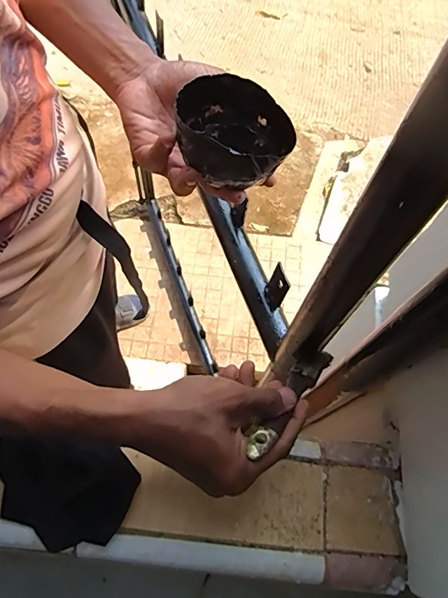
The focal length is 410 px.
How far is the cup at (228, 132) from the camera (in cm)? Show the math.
Opposite edges: (176, 134), (296, 134)
Physical span ≈ 9.2 cm
Span in the image = 296 − 176 = 120 px
Depth = focal length × physical span ÷ span in the image = 410 × 9.2 ÷ 120 = 31.4 cm
